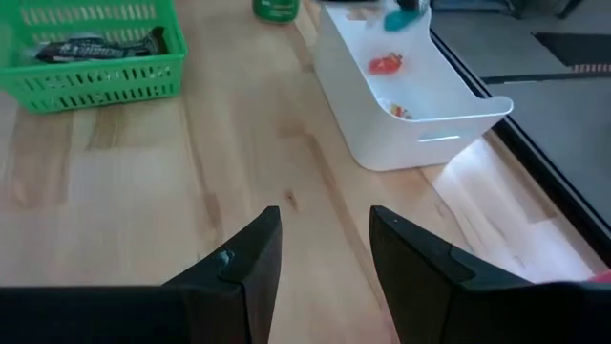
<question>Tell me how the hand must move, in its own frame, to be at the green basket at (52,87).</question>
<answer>left by 21.9 cm, up by 2.9 cm, forward by 16.7 cm</answer>
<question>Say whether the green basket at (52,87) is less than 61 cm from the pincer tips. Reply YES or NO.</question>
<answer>YES</answer>
